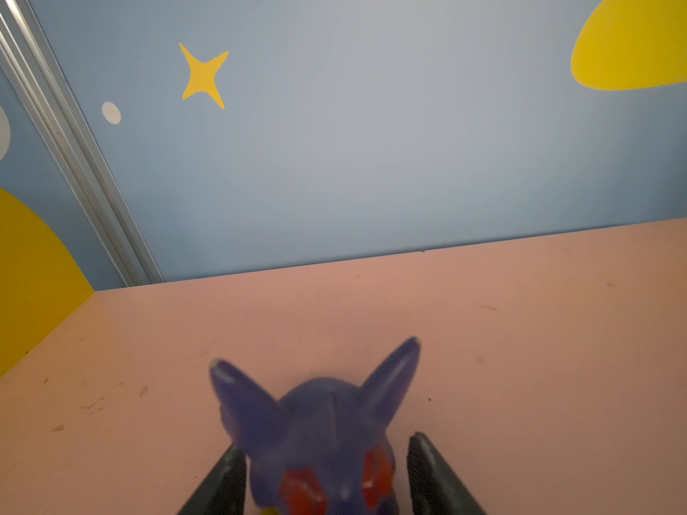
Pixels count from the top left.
- Determine the distance from the point at (591, 14) to the point at (652, 127). Give it in inches. Number only.
= 4.3
- Give me the difference in range between the point at (591, 14) and the point at (434, 421), the first being farther. Give it in inches. Number only.
= 5.1
- Work out how far the point at (320, 131) is from the camera's viewpoint. Give it in inches. Number only.
= 11.9
- In this picture, how far from the camera is the point at (652, 127)? Give it in inches. Number only.
= 11.1
- How far into the scene is the point at (5, 219), counting from the camera? Give it in inches. Number only.
= 7.1
